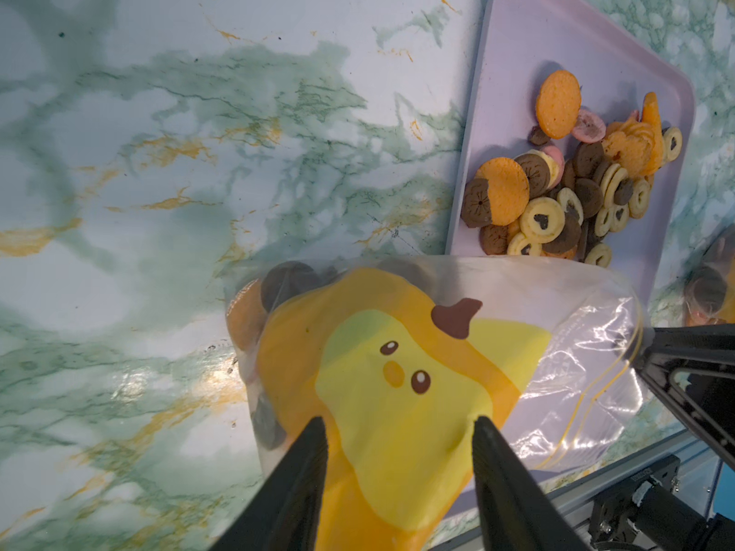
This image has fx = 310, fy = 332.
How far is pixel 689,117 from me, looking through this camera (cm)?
Looks like 27.5 cm.
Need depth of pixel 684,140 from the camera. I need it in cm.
I'd estimate 28.0 cm.
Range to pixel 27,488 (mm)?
It's about 164 mm away.
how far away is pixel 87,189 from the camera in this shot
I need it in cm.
About 14.6 cm from the camera.
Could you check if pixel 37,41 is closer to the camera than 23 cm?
yep
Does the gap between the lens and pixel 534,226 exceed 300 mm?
nope
